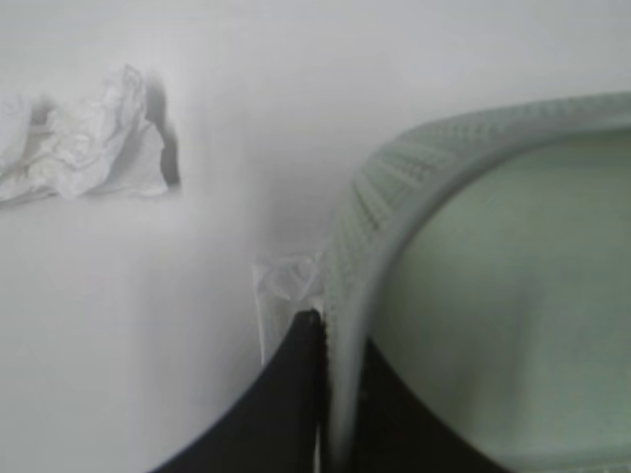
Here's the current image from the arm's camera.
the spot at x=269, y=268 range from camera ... 0.203 m.
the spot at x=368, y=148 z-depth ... 0.204 m.
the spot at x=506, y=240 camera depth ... 0.156 m.
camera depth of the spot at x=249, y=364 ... 0.209 m.
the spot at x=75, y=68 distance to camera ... 0.183 m.
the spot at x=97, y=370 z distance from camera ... 0.201 m.
